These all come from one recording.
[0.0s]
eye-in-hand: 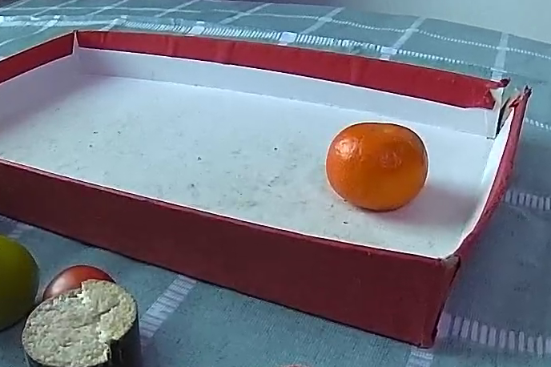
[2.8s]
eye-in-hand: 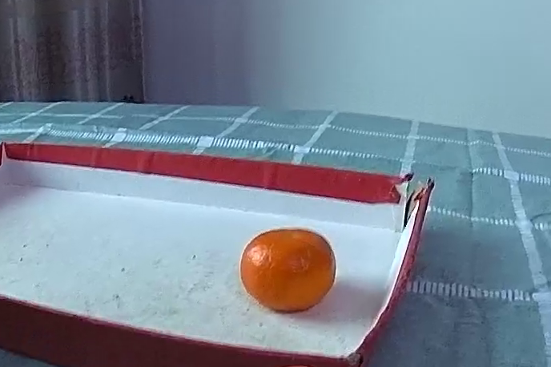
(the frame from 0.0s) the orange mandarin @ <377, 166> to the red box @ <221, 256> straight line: 83 mm
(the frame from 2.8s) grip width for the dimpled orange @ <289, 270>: 45 mm
